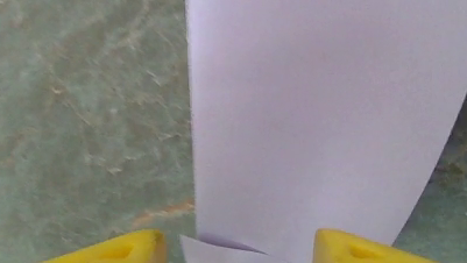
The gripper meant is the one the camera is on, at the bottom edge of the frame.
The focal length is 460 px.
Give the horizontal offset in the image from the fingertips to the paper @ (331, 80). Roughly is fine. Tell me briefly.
Estimate: 3 cm right.
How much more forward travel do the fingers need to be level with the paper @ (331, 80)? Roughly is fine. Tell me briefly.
Still 6 cm.
